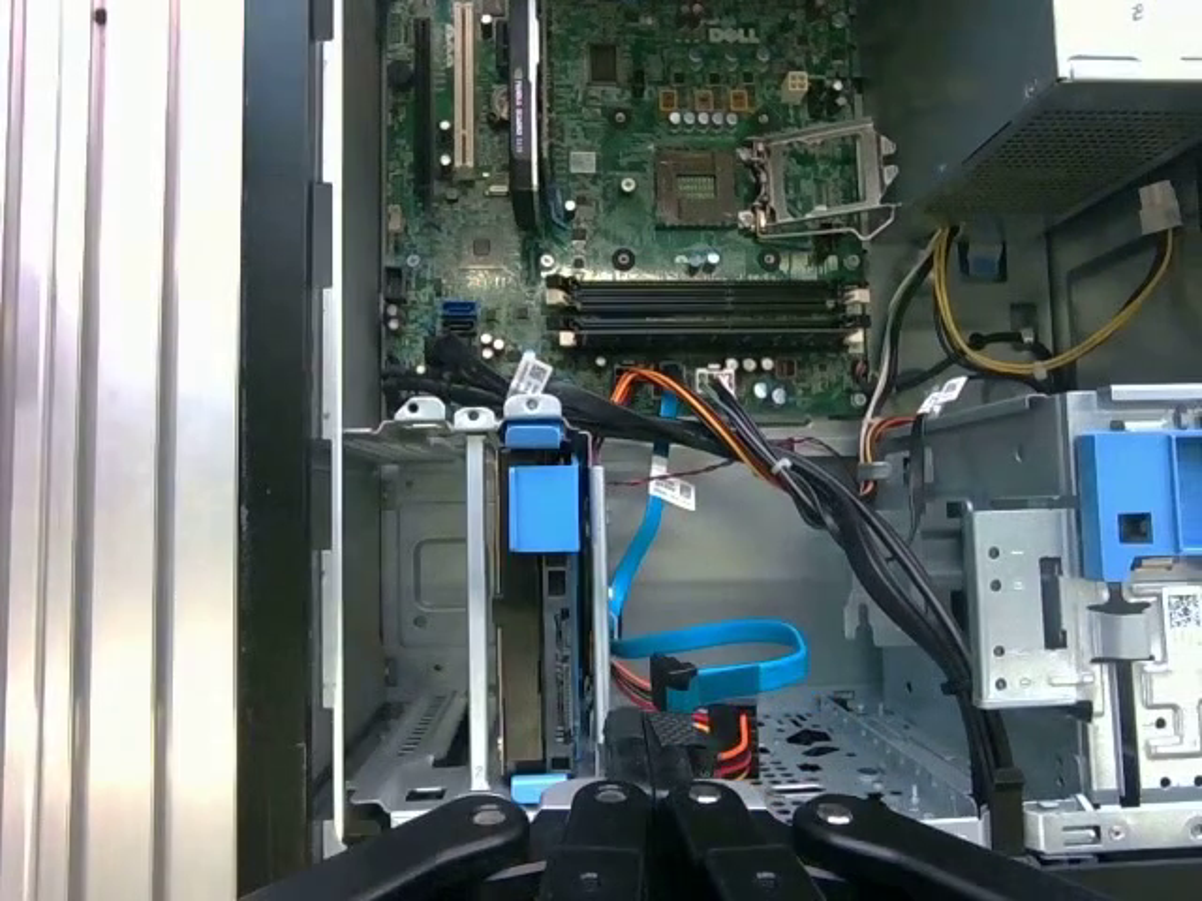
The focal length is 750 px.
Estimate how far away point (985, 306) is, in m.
0.40
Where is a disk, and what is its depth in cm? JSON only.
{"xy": [541, 641], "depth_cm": 23.0}
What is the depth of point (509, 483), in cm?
22.7
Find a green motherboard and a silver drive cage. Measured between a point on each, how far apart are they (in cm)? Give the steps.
Green motherboard: at (658, 169), depth ≈ 38.1 cm
Silver drive cage: at (404, 622), depth ≈ 37.2 cm
Offset in the image plane ≈ 26.4 cm
Depth offset = 38.1 - 37.2 = 0.9 cm
Straight-line distance = sqrt(offset in the image plane^2 + depth offset^2) = sqrt(26.4^2 + 0.9^2) = 26.4 cm
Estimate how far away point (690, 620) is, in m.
0.39
